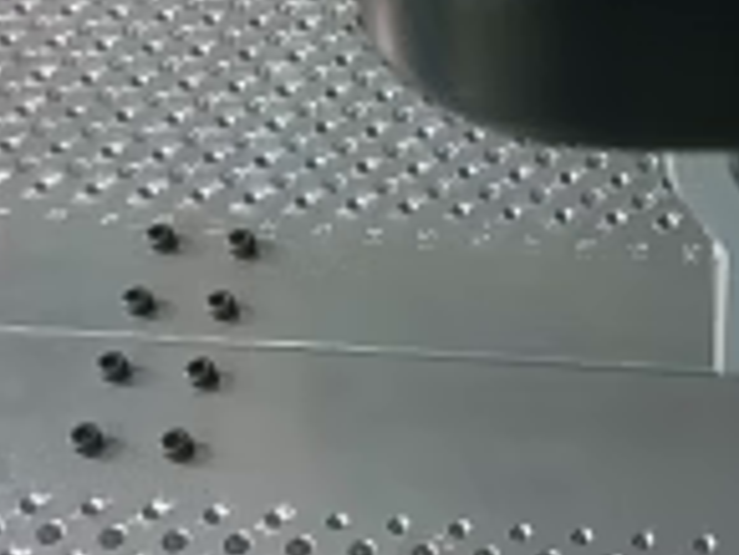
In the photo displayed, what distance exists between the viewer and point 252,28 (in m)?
0.675

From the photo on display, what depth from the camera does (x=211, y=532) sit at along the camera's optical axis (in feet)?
1.692

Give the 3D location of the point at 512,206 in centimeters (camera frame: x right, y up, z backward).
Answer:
(5.4, 2.7, -59.1)

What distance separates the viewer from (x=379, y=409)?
53.8cm

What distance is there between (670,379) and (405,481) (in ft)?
0.320

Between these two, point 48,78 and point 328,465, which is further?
point 48,78

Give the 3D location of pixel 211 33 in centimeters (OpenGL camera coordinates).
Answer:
(-6.5, 10.3, -67.6)

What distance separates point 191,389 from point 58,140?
0.141 m

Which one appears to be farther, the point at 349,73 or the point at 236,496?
the point at 349,73

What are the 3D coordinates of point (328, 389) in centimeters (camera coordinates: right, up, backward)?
(-1.4, -3.9, -54.6)

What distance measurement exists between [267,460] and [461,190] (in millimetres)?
135

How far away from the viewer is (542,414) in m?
0.527

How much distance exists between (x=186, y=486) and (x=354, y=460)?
0.179 feet

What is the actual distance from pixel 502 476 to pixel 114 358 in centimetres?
14.4

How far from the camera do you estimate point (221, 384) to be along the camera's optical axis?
1.819ft

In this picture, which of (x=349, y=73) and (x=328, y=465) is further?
(x=349, y=73)

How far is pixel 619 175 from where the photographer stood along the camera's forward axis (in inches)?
23.42

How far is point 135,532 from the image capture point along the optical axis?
1.707 feet

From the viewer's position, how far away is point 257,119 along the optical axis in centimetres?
63.9

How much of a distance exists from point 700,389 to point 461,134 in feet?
0.511

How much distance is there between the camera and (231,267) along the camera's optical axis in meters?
0.589
